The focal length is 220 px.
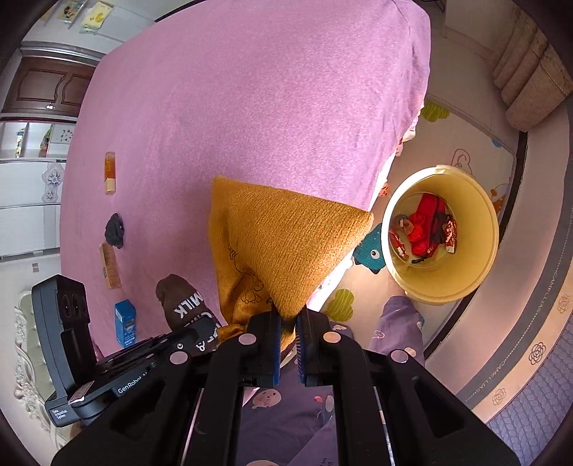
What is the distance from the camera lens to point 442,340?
1.781 ft

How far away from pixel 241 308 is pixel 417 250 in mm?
637

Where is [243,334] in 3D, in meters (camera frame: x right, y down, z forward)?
(-0.016, 0.037, 0.079)

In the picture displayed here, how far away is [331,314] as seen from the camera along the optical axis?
759mm

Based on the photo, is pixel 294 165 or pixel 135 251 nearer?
pixel 294 165

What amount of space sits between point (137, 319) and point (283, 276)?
1.801 feet

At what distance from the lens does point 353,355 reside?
0.219 ft

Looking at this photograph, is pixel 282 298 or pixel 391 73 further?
pixel 391 73

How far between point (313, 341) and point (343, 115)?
0.215 meters

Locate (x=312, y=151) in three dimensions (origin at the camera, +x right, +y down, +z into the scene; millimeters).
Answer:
(28, -93, 215)

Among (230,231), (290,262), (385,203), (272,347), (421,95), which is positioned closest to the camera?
(272,347)

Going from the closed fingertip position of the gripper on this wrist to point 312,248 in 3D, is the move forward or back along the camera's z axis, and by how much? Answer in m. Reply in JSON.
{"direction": "back", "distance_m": 0.036}

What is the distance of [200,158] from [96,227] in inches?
22.91

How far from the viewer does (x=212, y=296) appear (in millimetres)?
288

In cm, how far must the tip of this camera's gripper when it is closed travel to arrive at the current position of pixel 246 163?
17.3

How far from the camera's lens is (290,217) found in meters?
0.101

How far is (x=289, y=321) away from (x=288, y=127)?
0.642 feet

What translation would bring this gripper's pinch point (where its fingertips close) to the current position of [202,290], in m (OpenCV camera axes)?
(-0.121, 0.036, 0.170)

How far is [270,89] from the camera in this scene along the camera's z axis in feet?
0.700

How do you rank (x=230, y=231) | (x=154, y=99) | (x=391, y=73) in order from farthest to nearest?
(x=154, y=99), (x=391, y=73), (x=230, y=231)

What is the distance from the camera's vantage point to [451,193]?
1.541 feet

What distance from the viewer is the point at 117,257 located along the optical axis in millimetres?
457

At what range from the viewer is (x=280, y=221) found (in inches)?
4.03

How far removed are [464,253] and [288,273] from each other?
1.985 feet

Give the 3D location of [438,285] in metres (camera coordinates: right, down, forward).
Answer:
(0.382, 0.111, 0.442)

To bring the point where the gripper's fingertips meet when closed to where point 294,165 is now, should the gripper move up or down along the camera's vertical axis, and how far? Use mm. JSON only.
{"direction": "up", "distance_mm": 116}

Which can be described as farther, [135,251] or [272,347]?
[135,251]
